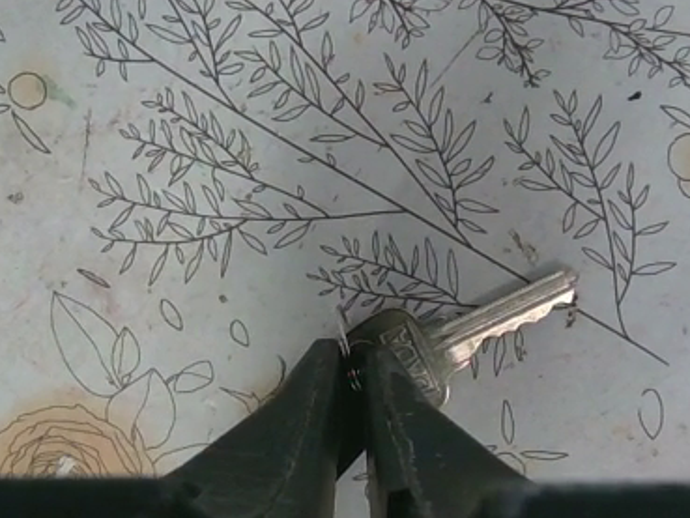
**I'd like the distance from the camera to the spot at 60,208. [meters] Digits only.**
0.158

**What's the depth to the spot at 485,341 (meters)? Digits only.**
0.154

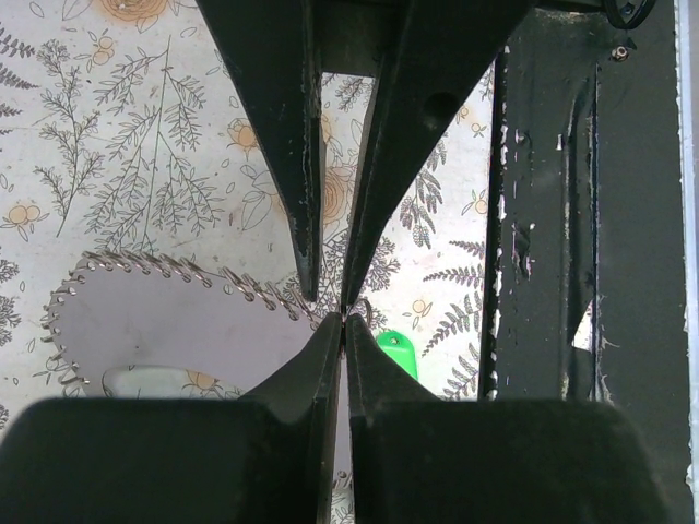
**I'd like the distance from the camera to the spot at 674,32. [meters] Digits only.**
0.284

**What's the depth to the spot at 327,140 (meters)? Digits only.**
0.257

